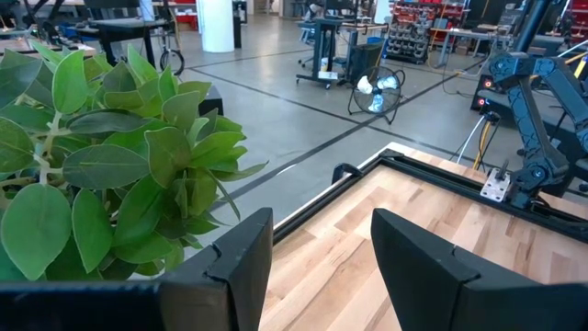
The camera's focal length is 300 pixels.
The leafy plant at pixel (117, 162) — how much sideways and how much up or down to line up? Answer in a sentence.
I'd say 3.8 in left and 0.4 in up.
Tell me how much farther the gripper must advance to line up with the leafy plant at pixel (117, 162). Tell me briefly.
1.5 in along the approach axis.
